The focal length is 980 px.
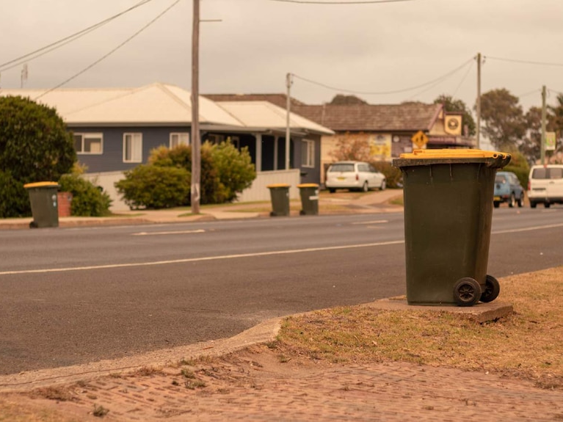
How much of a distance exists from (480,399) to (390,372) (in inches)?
34.6

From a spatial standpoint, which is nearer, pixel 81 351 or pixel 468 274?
pixel 81 351

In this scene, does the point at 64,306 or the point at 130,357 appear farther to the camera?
the point at 64,306

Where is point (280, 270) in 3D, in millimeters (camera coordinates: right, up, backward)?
(-21, -838, -13813)

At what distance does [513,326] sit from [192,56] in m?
24.4

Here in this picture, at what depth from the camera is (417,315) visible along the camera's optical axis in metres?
8.83

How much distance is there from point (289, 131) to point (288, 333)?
4445 cm

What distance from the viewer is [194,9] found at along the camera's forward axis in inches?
1250

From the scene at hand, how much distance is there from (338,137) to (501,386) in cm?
6198

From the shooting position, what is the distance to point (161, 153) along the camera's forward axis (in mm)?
37762

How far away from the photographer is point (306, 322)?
837 cm

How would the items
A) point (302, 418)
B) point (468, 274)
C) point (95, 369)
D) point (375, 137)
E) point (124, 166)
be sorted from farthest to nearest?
point (375, 137), point (124, 166), point (468, 274), point (95, 369), point (302, 418)

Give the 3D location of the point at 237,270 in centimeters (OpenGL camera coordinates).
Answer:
(-61, -83, -1367)

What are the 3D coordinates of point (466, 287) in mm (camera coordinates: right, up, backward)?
(1726, -712, -9144)

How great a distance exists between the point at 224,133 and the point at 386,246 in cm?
3301

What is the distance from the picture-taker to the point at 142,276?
1261 centimetres

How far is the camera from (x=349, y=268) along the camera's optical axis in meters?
14.3

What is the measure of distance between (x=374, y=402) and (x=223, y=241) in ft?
44.1

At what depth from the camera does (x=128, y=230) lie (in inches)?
875

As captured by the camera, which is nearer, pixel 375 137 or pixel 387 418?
pixel 387 418

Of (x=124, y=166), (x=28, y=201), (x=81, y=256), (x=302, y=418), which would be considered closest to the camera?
(x=302, y=418)

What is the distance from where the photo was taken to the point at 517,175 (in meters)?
62.9

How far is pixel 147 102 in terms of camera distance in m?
49.4
